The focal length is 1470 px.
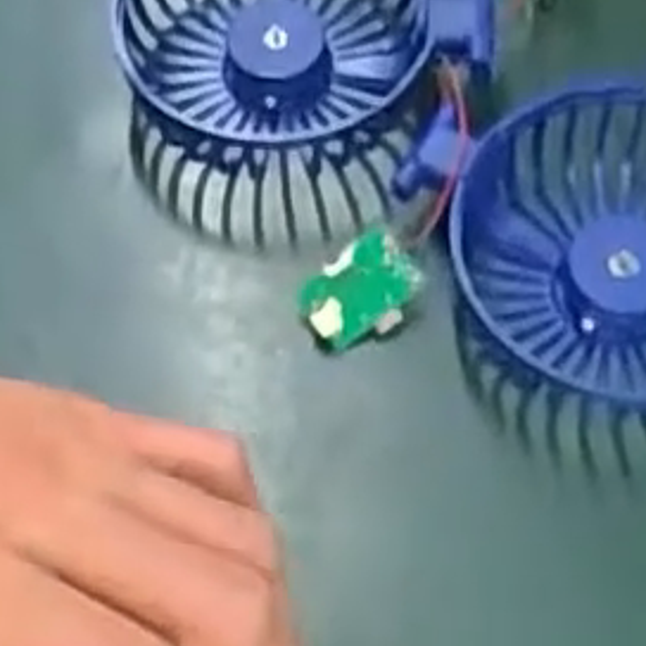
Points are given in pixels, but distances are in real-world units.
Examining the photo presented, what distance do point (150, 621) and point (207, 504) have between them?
33 mm

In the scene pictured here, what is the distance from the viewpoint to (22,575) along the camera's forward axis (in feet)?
0.852

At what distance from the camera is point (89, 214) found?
41.8cm

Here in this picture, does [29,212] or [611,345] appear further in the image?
[29,212]

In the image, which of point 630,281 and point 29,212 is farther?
point 29,212

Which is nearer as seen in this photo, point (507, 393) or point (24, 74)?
point (507, 393)

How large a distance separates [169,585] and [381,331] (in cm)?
13.8

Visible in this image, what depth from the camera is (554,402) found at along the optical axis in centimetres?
38.3

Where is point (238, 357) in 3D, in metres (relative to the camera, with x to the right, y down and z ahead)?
(-0.023, 0.009, 0.393)

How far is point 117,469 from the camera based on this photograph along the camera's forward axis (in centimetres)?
29.5

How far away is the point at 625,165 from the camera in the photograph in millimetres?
404

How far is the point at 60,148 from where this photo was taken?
42.7 cm

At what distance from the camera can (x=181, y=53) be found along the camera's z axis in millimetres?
433

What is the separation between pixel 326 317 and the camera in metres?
0.388

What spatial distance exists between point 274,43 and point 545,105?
82mm

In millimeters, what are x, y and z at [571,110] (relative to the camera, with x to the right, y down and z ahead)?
(64, -55, 389)

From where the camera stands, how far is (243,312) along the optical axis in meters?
0.398

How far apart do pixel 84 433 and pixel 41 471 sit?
0.84 inches

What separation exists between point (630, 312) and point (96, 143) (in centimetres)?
15.8

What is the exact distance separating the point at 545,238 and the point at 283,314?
74mm

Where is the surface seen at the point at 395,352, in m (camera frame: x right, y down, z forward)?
(0.019, 0.008, 0.396)
